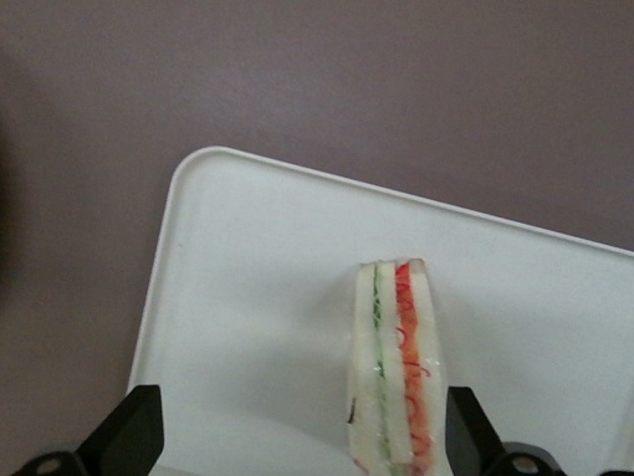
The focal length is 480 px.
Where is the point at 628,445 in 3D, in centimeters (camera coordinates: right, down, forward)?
(23.5, 15.7, 34.8)

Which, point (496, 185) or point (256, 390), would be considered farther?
point (256, 390)

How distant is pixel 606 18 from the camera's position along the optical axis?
32.2 centimetres

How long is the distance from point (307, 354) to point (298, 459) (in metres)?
0.082

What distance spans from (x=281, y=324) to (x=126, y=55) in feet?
0.728

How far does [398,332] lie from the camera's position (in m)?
0.298

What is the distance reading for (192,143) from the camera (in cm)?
35.1

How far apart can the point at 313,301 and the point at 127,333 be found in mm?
142

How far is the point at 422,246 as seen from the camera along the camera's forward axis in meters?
0.345

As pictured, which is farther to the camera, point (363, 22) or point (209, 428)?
point (209, 428)

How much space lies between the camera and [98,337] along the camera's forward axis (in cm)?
36.9

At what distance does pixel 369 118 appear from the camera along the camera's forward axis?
340 millimetres

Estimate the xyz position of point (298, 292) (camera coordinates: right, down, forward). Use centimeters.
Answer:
(-1.3, 4.0, 35.4)

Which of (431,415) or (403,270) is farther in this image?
(403,270)

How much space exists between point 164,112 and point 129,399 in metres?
0.257

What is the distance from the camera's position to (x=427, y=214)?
343mm

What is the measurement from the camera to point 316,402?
0.361m

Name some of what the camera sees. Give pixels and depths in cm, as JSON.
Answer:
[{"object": "sandwich", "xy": [395, 373], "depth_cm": 28.1}, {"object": "cream tray", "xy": [255, 295], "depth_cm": 35.6}]
